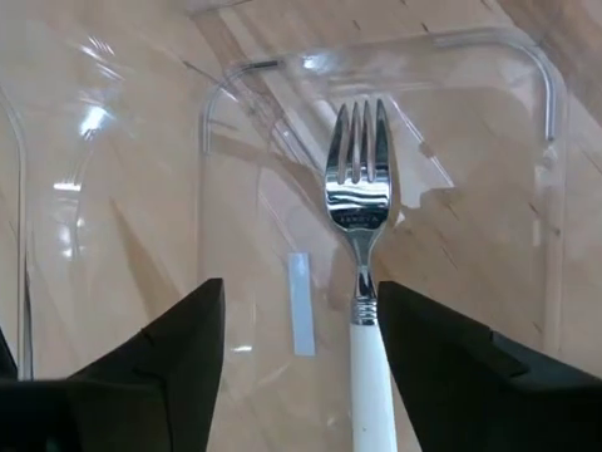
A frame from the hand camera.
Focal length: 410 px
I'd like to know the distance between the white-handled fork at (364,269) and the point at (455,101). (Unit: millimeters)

Looks like 69 millimeters.

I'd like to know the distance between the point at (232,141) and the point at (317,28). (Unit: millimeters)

Looks like 58 millimeters.

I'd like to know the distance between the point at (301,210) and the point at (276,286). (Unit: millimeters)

Looks like 35 millimeters.

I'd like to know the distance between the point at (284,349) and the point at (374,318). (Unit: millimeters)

Looks like 43 millimeters.

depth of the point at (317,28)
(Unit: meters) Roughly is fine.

About 0.16 meters from the camera.

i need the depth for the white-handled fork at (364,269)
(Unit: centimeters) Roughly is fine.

The depth is 16 centimeters.

